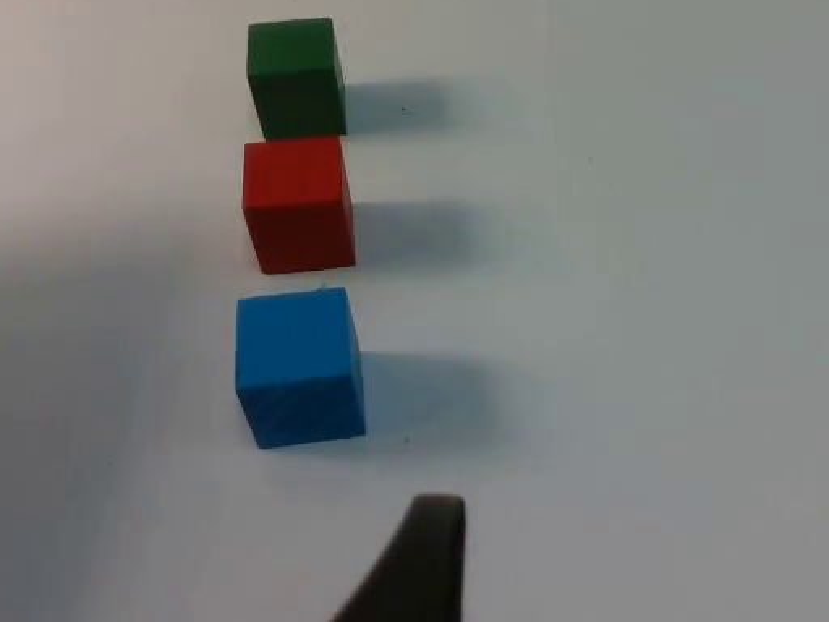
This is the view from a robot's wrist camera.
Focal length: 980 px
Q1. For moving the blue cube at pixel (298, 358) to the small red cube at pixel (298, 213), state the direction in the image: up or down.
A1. up

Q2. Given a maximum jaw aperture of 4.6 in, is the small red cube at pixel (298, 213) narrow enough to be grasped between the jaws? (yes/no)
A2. yes

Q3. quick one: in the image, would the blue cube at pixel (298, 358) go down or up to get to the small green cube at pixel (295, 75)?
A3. up

